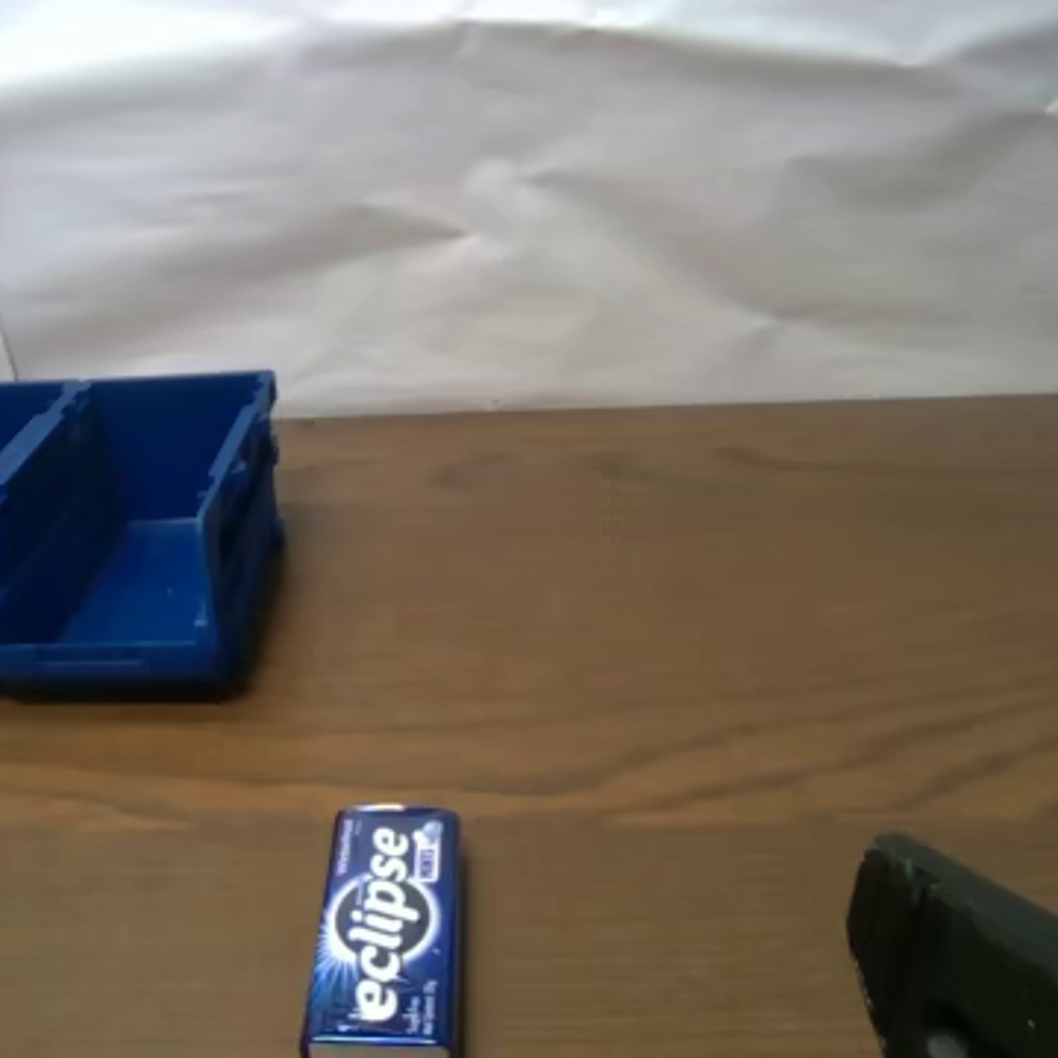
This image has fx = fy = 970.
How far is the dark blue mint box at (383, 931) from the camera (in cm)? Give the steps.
True span: about 3.8 cm
Edge pixels: (318, 931), (459, 931)
Span in pixels = 459 - 318 = 141 px
Depth = focal length * true span / span in pixels = 970 * 3.8 / 141 = 26.1 cm
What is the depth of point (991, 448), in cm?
53.2
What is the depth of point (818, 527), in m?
0.473
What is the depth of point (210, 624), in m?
0.352
